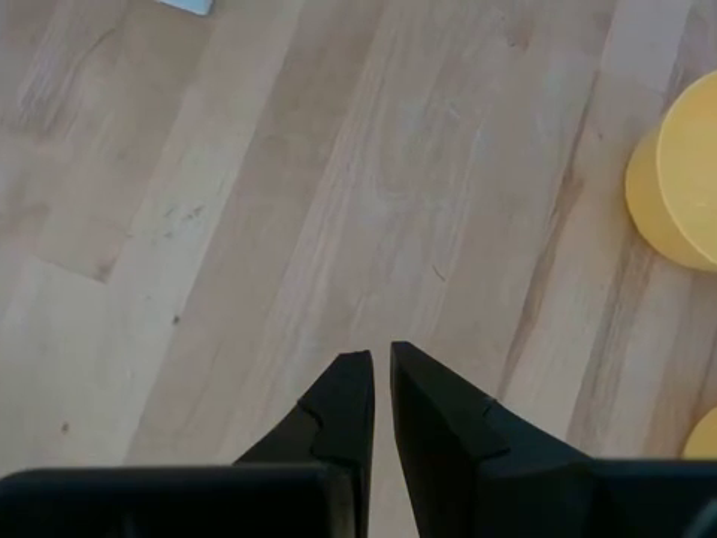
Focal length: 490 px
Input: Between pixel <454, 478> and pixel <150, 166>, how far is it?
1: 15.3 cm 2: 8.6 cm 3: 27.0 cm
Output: 3
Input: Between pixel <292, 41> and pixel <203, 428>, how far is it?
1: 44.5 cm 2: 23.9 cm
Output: 2
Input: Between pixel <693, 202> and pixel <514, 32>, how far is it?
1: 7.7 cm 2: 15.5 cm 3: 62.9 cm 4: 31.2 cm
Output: 2
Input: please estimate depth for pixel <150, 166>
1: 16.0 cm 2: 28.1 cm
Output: 2
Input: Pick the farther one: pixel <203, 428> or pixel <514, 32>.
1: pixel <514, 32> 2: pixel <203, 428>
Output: 1
